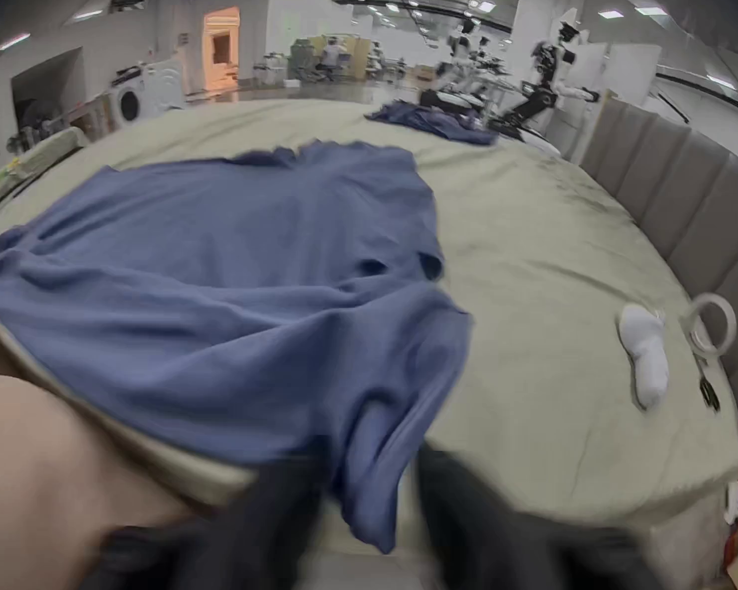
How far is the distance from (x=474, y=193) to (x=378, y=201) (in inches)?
6.62

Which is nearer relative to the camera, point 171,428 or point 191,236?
point 171,428

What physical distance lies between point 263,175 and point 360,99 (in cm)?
487.4

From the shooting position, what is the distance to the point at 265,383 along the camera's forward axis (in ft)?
0.408

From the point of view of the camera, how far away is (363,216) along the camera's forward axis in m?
0.291

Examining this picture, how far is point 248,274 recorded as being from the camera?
218 mm

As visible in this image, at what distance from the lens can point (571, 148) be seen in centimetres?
252.9

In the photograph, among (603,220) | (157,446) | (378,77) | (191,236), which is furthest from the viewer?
(378,77)

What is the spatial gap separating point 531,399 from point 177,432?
0.226 meters

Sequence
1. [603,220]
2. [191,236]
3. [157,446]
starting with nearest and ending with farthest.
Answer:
[157,446]
[191,236]
[603,220]

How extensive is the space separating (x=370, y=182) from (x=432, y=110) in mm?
536

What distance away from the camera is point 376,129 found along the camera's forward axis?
0.600 m

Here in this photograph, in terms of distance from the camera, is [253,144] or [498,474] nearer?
[498,474]

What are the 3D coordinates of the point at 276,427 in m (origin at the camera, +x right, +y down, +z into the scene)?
(-0.045, 0.063, 0.122)

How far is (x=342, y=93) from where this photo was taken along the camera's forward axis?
14.617 ft

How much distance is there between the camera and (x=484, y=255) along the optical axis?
10.99 inches

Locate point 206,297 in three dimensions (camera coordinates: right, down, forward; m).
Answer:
(-0.115, 0.000, 0.180)

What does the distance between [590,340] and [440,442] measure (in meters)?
0.190

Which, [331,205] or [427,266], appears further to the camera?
[331,205]

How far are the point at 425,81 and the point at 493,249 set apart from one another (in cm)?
767.6

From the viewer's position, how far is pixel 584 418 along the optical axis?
157mm

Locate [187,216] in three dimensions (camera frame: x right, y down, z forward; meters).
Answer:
(-0.202, -0.093, 0.270)

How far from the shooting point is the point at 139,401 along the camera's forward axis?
0.122 metres
